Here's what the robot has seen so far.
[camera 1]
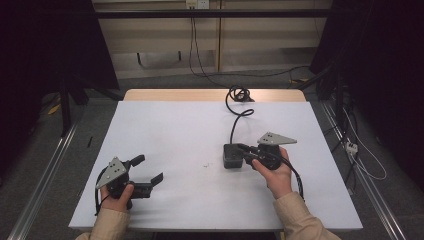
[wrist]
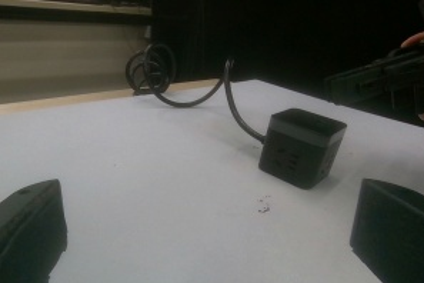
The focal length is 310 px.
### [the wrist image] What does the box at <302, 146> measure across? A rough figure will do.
3 in

